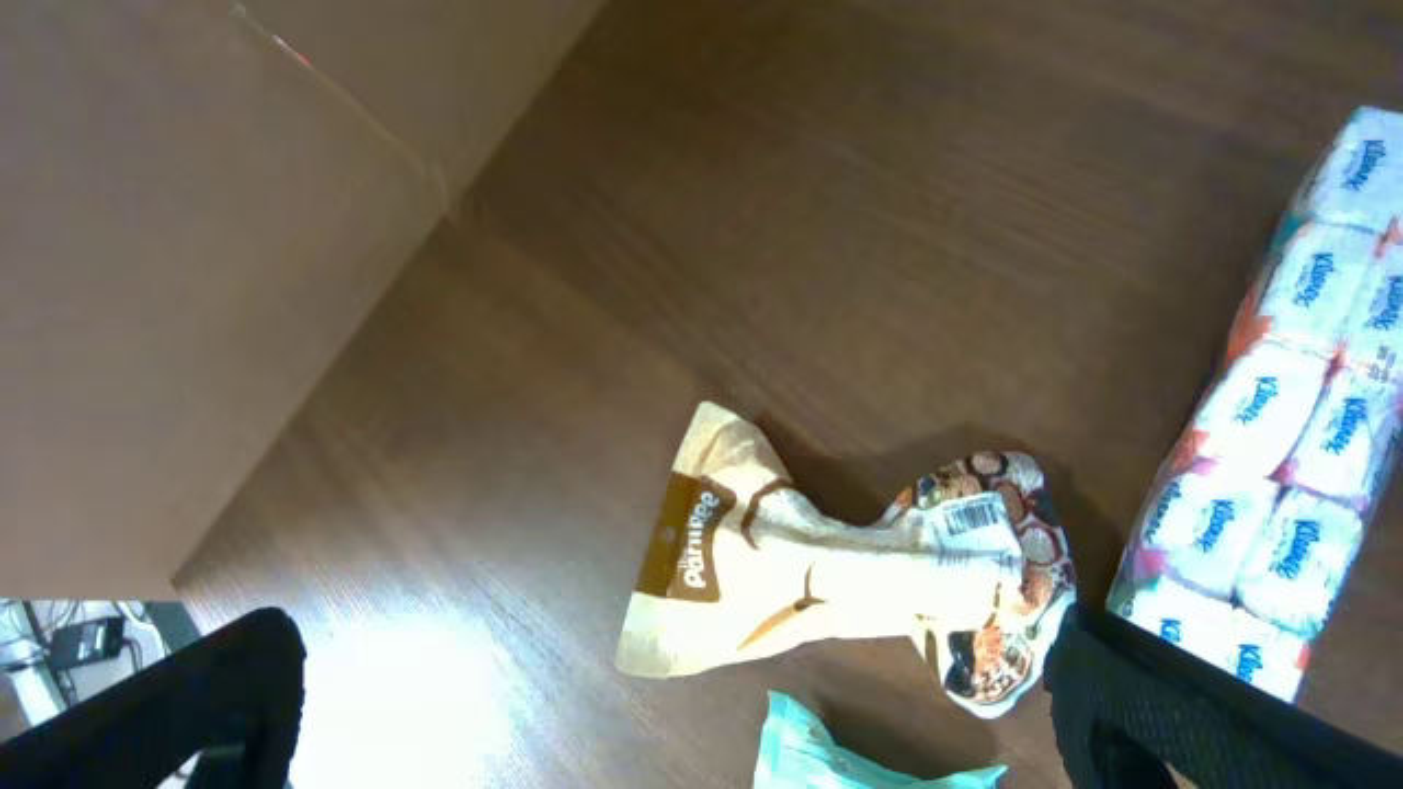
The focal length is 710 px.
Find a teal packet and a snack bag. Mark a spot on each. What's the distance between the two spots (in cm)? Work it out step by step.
Teal packet: pixel (792, 741), depth ≈ 34.2 cm
Snack bag: pixel (768, 579), depth ≈ 35.9 cm
Offset in the image plane ≈ 7.5 cm
Depth offset = 35.9 − 34.2 = 1.7 cm
Straight-line distance = √(offset in the image plane² + depth offset²) = √(7.5² + 1.7²) = 7.7 cm
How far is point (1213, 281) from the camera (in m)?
0.363
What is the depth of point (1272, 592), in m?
0.260
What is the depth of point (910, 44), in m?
0.470
